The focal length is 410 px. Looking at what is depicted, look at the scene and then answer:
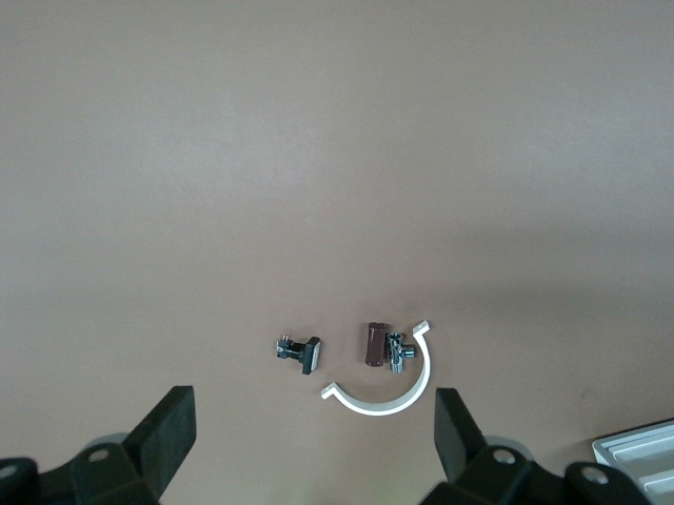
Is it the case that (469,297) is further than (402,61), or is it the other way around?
(469,297)

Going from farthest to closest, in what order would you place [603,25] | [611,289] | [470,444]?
[611,289] → [603,25] → [470,444]

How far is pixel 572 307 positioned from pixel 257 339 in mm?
478

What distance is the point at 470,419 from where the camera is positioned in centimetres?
12.4

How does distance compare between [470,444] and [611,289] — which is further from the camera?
[611,289]

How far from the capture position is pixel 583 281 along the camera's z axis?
593 millimetres

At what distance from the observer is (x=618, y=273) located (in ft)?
1.930

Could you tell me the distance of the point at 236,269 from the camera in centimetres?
62.4

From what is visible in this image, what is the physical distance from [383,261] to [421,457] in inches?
12.89

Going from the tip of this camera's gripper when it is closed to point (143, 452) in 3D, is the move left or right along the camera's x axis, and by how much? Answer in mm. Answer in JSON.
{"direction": "left", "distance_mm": 45}

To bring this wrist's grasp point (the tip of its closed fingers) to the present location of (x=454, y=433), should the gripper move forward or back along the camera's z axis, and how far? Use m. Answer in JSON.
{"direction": "back", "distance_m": 0.042}

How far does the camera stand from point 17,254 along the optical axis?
2.107 ft

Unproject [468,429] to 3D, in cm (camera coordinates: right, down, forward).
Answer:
(3.7, 5.0, 11.8)

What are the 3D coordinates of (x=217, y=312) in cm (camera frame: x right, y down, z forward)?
(-19.2, 8.8, 63.7)

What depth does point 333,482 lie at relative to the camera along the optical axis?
67.3 cm

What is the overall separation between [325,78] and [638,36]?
417mm

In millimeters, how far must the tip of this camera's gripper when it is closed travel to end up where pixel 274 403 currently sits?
531

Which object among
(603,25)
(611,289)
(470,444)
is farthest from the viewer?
(611,289)

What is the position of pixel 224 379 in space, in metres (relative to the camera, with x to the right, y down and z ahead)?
(-0.186, 0.197, 0.655)

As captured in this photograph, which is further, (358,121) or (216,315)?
(216,315)

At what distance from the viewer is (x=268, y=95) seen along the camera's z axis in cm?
57.8

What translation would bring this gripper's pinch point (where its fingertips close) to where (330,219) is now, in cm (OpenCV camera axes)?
(-0.5, -11.8, 43.8)

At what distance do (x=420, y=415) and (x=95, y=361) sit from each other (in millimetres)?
536

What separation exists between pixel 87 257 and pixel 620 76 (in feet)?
2.678

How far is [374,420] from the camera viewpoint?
2.132 ft

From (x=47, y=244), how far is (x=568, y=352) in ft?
2.695

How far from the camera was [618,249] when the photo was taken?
1.912 feet
